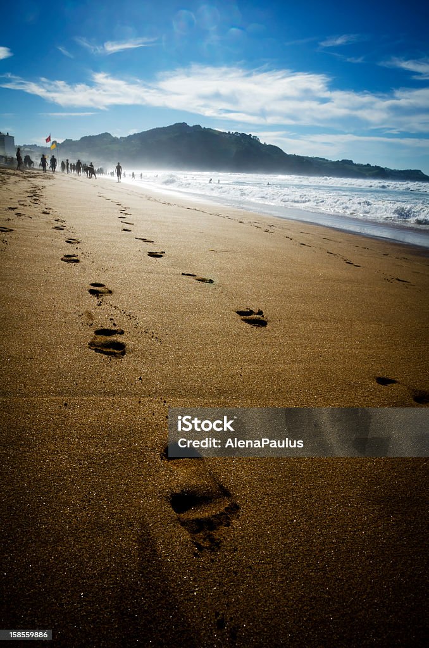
Input: How wide do my fingers need to spread to hold the footprint in sand seen at (203, 505)? Report lengths in mm.
Output: 103
